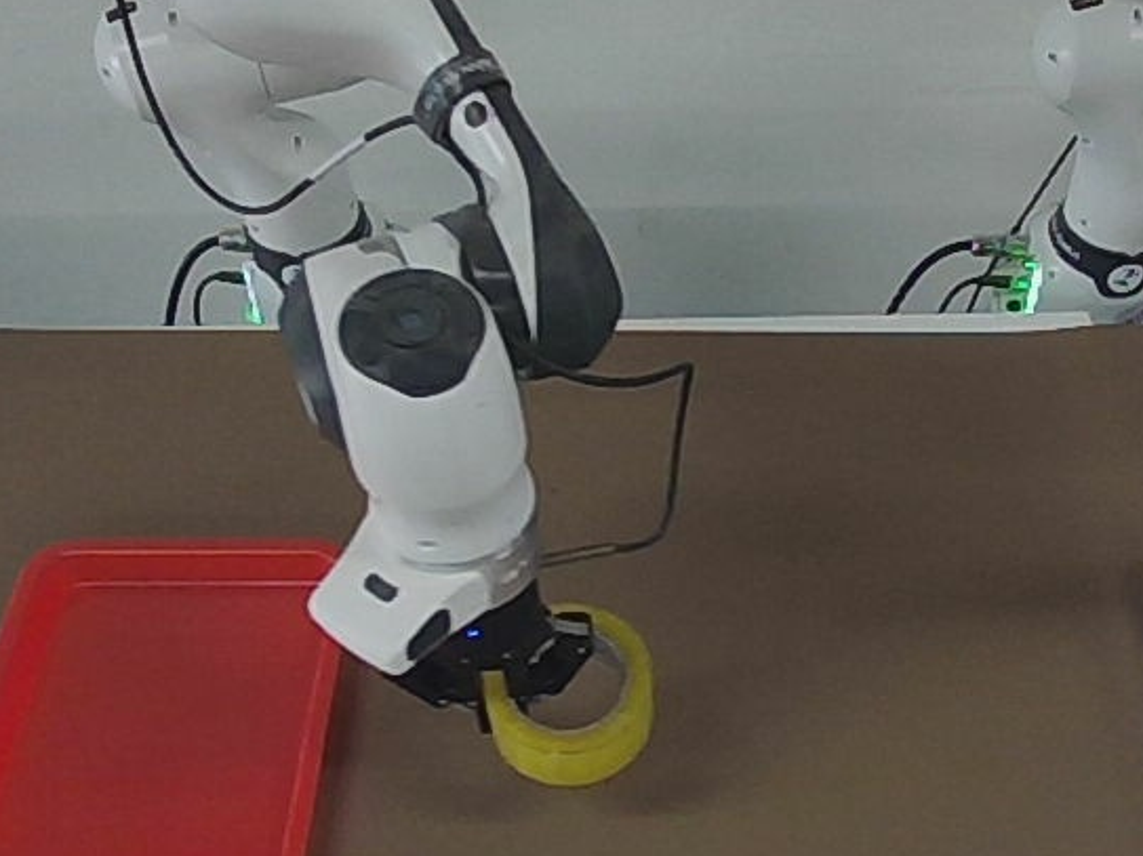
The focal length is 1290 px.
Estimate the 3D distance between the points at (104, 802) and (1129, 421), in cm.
90.9
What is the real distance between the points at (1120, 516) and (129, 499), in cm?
85.4
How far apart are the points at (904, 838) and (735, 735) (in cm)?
14.8
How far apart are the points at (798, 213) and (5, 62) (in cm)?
107.8
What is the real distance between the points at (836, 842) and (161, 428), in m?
0.707
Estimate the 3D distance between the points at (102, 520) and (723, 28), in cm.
102.4
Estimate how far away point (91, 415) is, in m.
1.167
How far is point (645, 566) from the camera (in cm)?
108.1
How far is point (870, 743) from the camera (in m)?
0.988
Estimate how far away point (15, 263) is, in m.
1.923
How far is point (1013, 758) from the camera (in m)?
0.984
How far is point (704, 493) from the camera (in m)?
1.131
